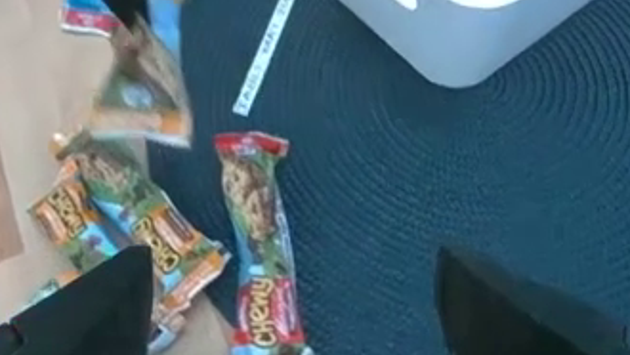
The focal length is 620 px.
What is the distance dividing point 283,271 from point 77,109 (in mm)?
174

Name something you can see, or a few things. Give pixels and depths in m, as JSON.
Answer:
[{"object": "thin white stick", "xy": [262, 56], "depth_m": 0.387}, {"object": "red-ended bar", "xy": [258, 247], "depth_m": 0.308}]

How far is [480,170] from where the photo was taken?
35.0cm

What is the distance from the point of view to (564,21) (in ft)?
1.282

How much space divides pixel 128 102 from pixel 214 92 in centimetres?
12.7

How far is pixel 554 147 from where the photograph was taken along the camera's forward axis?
355mm

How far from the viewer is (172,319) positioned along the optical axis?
1.007ft

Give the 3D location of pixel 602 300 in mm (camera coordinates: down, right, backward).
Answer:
(59, 137, -319)

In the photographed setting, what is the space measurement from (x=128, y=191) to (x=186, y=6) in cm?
14.5

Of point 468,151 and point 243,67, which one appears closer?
point 468,151

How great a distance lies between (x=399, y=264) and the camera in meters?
0.329

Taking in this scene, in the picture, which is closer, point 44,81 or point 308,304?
point 308,304

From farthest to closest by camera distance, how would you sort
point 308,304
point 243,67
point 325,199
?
point 243,67, point 325,199, point 308,304

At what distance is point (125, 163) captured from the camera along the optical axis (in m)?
0.337

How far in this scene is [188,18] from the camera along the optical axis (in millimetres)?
402

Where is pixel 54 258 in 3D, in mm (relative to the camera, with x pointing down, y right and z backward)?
(46, -146, -333)

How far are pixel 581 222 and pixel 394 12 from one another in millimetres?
148

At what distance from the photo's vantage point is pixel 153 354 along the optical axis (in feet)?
0.983
